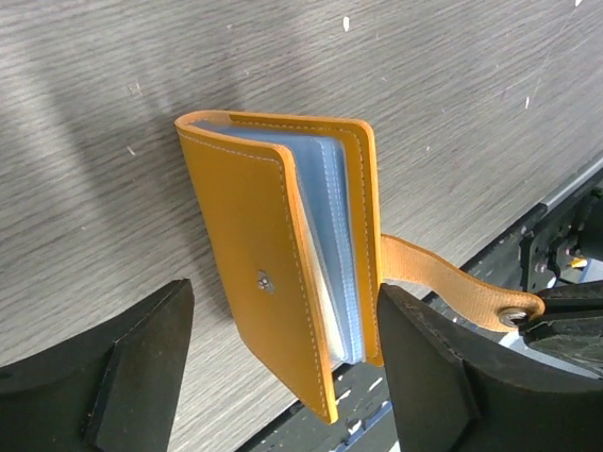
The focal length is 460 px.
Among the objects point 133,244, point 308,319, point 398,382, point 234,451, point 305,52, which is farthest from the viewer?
point 234,451

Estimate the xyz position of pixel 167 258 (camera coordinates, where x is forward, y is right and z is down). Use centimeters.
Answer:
(18.9, -5.6, 1.4)

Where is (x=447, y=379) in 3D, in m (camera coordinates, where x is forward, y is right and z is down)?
(0.083, 0.026, 0.028)

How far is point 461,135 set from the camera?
11.52 inches

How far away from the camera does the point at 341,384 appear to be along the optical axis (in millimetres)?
294

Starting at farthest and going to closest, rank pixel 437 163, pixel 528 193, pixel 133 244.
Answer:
pixel 528 193
pixel 437 163
pixel 133 244

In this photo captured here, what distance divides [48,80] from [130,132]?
31 millimetres

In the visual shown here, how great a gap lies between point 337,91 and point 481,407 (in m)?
0.177

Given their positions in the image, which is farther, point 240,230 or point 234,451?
point 234,451

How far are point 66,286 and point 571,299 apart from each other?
16.8 cm

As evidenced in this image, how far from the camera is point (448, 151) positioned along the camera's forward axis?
289 mm

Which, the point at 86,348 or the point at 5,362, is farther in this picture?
the point at 5,362

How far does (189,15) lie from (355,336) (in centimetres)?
13.0

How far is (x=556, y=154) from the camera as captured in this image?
1.268 ft

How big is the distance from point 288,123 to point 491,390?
0.346ft

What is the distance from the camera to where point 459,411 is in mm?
77

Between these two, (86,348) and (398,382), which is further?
(398,382)

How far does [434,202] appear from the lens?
0.297 m

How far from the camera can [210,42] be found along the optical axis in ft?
0.571

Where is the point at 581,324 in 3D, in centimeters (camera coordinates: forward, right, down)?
(12.7, 7.7, 2.7)

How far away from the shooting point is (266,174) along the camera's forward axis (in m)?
0.131

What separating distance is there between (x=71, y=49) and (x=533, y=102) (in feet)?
1.016

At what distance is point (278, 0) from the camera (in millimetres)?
187
